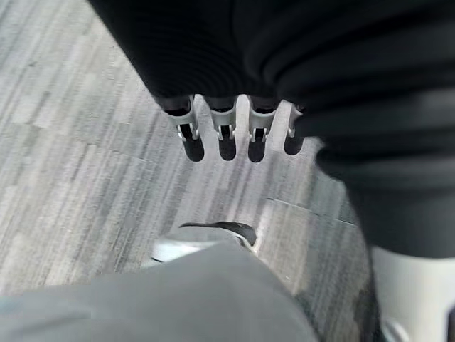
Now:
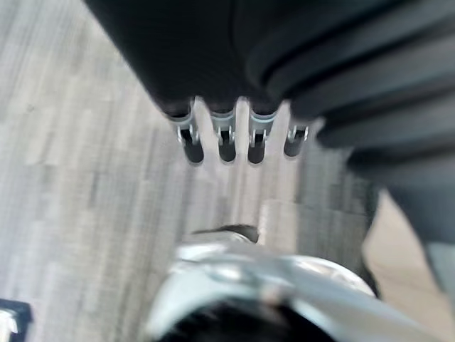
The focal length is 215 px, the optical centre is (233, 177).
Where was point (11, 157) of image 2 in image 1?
out of view
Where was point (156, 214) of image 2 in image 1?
[144, 198]
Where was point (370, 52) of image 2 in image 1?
on the gripper
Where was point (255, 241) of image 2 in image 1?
[252, 244]
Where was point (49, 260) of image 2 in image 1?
[17, 231]
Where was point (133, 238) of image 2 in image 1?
[114, 221]
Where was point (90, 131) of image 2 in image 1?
[88, 97]
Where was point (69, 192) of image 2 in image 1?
[53, 159]
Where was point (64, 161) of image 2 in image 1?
[54, 125]
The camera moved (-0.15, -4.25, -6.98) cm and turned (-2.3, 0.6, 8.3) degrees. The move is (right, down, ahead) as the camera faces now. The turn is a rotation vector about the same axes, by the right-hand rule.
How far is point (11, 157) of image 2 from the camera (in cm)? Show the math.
In image 1: out of view, so can't triangulate
Estimated depth ≈ 60.9 cm
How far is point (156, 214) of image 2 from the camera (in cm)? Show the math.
In image 1: (144, 198)
Lens distortion: small
Corrected for the turn = (144, 198) rotated by (2.3, -0.6, -8.3) degrees = (145, 202)
Disparity in y = 202 − 214 = -12 px
Pixels from centre = 202 − 177 = 25 px
Depth = (focal length × move down − pixels from centre × move ahead) ÷ disparity = (215 × (-4.25) − 25 × (-6.98)) ÷ (-12) = (-913.75 − (-174.5)) ÷ (-12) = -739.25 ÷ (-12) = 61.6 cm
